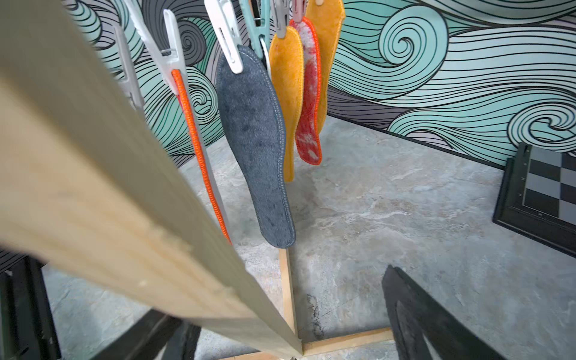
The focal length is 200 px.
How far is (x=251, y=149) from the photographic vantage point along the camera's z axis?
0.208 m

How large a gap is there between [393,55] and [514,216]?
1.211ft

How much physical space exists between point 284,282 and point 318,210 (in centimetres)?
15.2

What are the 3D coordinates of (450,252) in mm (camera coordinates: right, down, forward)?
(261, 115, 334)

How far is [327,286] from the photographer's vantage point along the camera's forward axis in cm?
32.5

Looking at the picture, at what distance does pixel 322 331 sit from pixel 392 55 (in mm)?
531

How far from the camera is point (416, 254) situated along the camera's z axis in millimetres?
340

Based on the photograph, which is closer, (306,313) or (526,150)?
(306,313)

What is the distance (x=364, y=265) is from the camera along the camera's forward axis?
13.35 inches

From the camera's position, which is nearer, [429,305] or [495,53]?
[429,305]

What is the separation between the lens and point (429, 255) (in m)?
0.336

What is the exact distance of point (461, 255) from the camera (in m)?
0.329

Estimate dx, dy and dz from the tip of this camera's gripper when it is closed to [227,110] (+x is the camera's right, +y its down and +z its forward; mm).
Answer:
(-65, -113, 106)

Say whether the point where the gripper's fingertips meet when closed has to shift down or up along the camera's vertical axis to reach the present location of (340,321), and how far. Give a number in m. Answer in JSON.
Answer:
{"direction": "down", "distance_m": 0.143}

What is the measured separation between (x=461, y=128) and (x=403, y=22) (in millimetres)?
250

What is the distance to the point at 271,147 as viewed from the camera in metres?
0.195

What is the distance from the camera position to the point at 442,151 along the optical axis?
48.9cm

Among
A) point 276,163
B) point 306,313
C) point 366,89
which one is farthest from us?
point 366,89

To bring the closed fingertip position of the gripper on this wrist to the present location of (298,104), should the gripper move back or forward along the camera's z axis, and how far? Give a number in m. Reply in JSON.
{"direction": "forward", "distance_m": 0.115}

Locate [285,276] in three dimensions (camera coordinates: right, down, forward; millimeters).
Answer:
(-11, 150, 330)

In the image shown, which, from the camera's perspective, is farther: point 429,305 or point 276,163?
point 276,163

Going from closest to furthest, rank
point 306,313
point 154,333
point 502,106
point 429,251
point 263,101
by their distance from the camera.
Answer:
point 154,333
point 263,101
point 306,313
point 429,251
point 502,106

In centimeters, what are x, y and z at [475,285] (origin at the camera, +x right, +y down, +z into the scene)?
(27.0, 14.8, 29.9)

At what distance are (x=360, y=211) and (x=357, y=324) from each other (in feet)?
0.604

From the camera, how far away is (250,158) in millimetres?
213

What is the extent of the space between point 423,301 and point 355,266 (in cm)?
28.8

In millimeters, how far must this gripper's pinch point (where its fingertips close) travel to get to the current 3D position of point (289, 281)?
250
